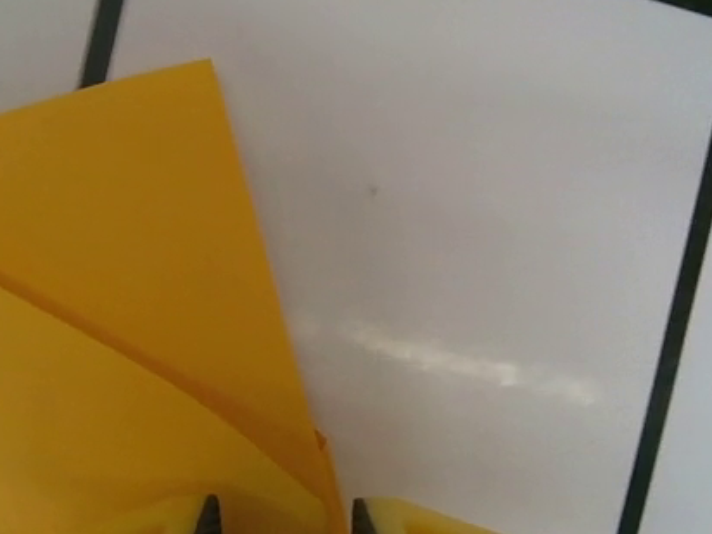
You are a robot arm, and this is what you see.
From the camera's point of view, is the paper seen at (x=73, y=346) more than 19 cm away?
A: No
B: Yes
A
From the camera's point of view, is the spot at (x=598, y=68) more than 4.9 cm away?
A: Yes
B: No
A
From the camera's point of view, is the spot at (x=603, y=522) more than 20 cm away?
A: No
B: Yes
A
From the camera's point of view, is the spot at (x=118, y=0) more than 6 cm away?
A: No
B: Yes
B
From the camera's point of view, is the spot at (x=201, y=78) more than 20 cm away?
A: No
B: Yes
A
